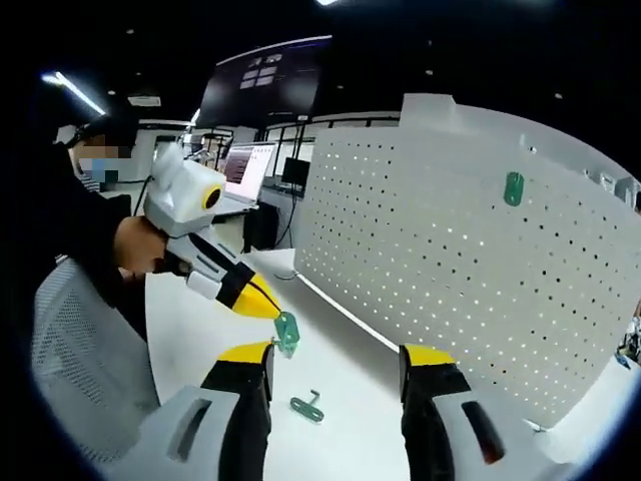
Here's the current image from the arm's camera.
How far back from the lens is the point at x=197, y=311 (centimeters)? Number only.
32.0
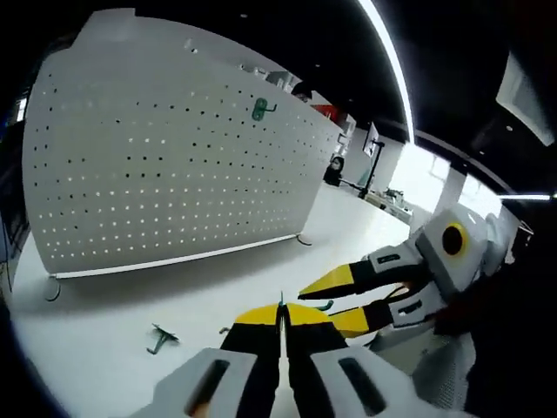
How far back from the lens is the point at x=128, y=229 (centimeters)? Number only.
22.6
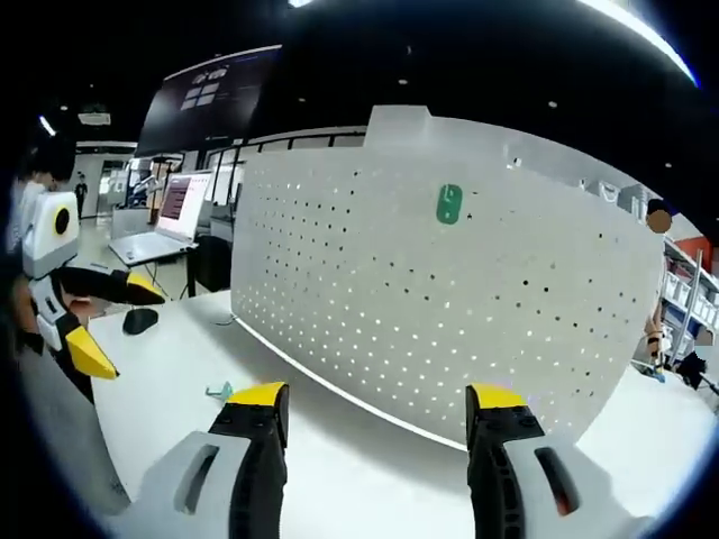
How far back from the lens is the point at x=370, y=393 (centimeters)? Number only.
32.6
